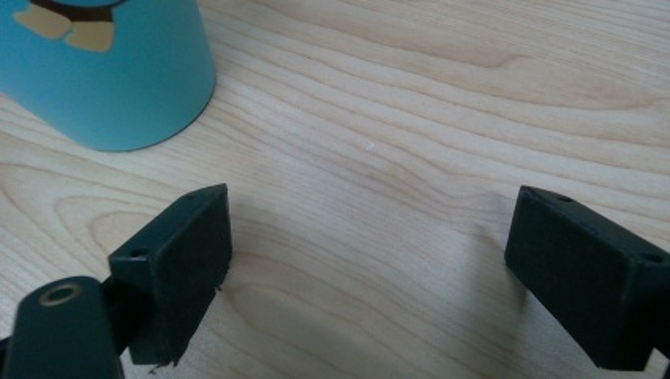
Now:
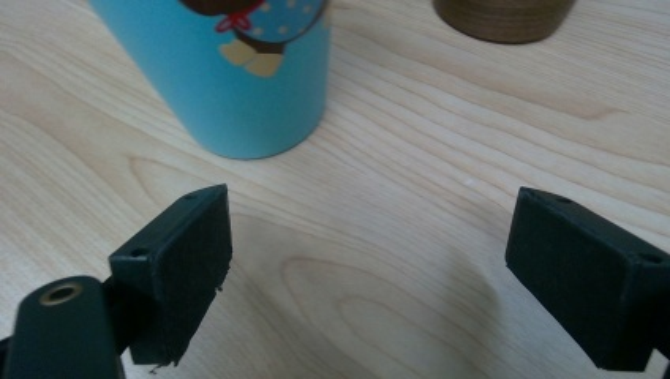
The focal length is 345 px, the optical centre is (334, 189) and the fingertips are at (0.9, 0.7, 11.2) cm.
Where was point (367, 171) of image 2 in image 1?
[262, 147]
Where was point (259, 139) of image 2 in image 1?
[138, 127]
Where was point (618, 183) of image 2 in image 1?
[521, 131]
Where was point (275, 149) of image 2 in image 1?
[162, 135]
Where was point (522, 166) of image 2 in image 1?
[425, 123]
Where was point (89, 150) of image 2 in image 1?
out of view
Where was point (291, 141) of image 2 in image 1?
[179, 125]
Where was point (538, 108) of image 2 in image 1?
[441, 61]
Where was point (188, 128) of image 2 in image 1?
[57, 128]
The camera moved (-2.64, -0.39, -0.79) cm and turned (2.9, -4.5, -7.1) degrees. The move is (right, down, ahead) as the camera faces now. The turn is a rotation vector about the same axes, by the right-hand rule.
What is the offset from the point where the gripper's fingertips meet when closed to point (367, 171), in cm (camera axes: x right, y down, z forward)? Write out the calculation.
Same point in image 1: (262, 147)
Lens distortion: small
Corrected for the turn = (262, 147) rotated by (-2.9, 4.5, 7.1) degrees = (295, 158)
Disparity in x = 295 - 367 = -72 px
Pixels from centre = 295 - 334 = -39 px
Depth = (focal length * move right - pixels from centre * move ahead) / disparity = (345 * (-2.64) - (-39) * (-0.79)) / (-72) = (-910.8 - 30.81) / (-72) = -941.61 / (-72) = 13.1 cm
Right of the camera = (x - centre x) * depth / focal length = (367 - 334) * 13.1 / 345 = 1.3 cm
Down from the camera = (y - centre y) * depth / focal length = (171 - 189) * 13.1 / 345 = -0.7 cm
From the fingertips = (right, down, depth) - fingertips = (1.3, -0.7, 13.1) - (0.9, 0.7, 11.2) = (0.4, -1.4, 1.9) cm
Between the fingers? no
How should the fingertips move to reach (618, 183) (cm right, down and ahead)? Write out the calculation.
Same point in image 1: (521, 131)
Lens distortion: small
Corrected for the turn = (521, 131) rotated by (-2.9, 4.5, 7.1) degrees = (561, 173)
Disparity in x = 561 - 618 = -57 px
Pixels from centre = 561 - 334 = 227 px
Depth = (focal length * move right - pixels from centre * move ahead) / disparity = (345 * (-2.64) - 227 * (-0.79)) / (-57) = (-910.8 - (-179.33)) / (-57) = -731.47 / (-57) = 12.8 cm
Right of the camera: about 10.7 cm
Down from the camera: about -0.2 cm
From the fingertips = (right, down, depth) - fingertips = (10.7, -0.2, 12.8) - (0.9, 0.7, 11.2) = (9.8, -0.9, 1.6) cm
Between the fingers? no
